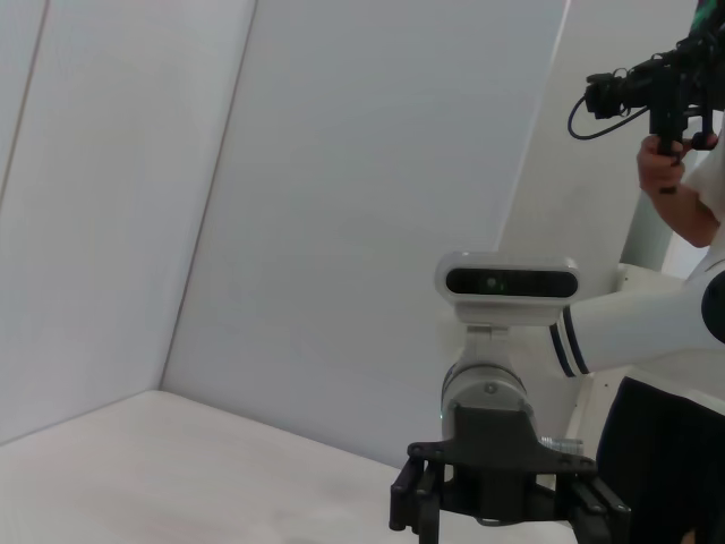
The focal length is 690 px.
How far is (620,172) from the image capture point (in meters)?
1.801

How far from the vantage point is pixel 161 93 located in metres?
0.760

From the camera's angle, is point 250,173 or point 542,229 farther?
point 542,229

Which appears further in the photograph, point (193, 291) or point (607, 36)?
point (607, 36)

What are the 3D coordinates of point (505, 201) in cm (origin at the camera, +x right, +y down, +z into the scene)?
(19.2, -9.5, 88.2)

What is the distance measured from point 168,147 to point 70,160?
0.176m

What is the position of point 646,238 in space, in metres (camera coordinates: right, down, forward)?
(0.952, -0.120, 2.275)

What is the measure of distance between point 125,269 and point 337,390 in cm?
31.6

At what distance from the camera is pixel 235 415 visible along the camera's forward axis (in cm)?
93.6

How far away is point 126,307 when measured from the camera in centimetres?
81.5

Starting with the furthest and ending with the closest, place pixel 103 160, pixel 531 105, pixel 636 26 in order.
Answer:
pixel 636 26
pixel 531 105
pixel 103 160

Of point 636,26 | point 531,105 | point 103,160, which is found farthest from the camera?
point 636,26

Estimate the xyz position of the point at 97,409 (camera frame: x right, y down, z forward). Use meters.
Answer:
(-0.302, 0.158, 0.817)

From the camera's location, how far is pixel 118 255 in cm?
76.6

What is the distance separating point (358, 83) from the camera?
0.905 metres

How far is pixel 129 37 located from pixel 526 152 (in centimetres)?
49.0

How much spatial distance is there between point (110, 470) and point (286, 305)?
0.331 meters

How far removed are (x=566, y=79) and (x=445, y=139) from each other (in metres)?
1.051

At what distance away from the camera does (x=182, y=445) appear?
781mm

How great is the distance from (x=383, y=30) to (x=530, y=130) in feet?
0.753

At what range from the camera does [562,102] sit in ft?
5.885

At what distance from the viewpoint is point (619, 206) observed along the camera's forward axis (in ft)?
5.929

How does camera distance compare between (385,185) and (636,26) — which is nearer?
(385,185)
